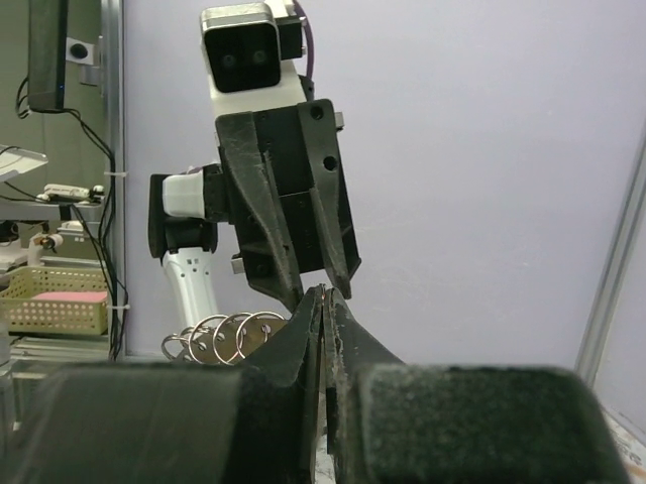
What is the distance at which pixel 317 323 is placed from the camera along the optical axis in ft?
0.356

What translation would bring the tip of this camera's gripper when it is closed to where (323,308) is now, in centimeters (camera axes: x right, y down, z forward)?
(0.0, 0.0, -2.9)

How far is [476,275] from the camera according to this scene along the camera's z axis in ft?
2.706

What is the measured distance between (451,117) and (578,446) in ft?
2.602

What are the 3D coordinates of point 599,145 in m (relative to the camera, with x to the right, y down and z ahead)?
(0.541, -0.200, 0.775)

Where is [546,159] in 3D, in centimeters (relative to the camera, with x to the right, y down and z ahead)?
(43.6, -17.2, 77.6)

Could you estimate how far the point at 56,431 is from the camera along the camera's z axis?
0.031m

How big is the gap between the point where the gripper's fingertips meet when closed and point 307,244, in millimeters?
97

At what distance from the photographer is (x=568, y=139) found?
2.524 ft

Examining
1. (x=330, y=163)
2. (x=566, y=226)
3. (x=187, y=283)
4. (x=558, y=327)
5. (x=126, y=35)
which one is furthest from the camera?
(x=558, y=327)

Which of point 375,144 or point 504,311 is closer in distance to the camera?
point 375,144

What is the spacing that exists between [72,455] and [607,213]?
988 millimetres

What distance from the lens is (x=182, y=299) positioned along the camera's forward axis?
1.754 feet

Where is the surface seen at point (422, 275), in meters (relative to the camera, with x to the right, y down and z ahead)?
(0.198, 0.061, 0.818)

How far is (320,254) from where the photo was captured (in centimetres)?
24.6

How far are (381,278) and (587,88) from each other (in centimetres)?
54.1

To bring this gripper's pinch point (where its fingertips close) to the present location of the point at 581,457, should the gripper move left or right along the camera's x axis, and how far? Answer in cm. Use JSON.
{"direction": "right", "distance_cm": 2.0}

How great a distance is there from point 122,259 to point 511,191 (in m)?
0.776

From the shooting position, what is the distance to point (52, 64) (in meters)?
0.550

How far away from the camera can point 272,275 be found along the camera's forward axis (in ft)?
0.757

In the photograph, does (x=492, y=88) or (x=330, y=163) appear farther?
(x=492, y=88)

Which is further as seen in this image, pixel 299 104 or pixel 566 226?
pixel 566 226

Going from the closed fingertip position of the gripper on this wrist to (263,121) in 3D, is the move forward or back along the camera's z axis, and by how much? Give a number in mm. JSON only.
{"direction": "forward", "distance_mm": 78}

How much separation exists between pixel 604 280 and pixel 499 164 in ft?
1.157

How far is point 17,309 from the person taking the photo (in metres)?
0.842

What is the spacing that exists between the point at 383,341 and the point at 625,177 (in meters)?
0.598

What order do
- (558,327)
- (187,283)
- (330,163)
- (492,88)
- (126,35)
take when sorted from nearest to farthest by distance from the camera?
1. (330,163)
2. (187,283)
3. (126,35)
4. (492,88)
5. (558,327)
